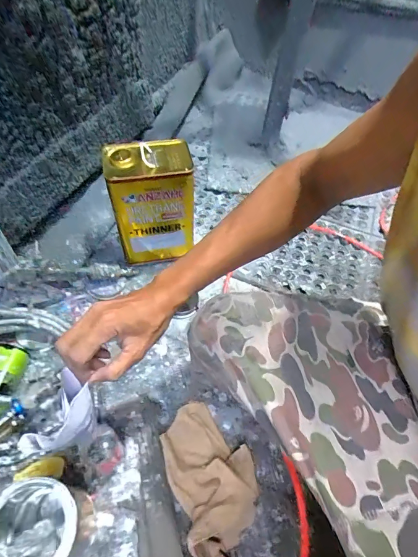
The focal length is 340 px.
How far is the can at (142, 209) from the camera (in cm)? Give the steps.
Edge pixels: (147, 141), (147, 263)
Physical size ≈ 26.5 cm
Size in the image = 263 - 141 = 122 px
Distance from the camera = focal length * physical size / size in the image = 340 * 26.5 / 122 = 73.9 cm
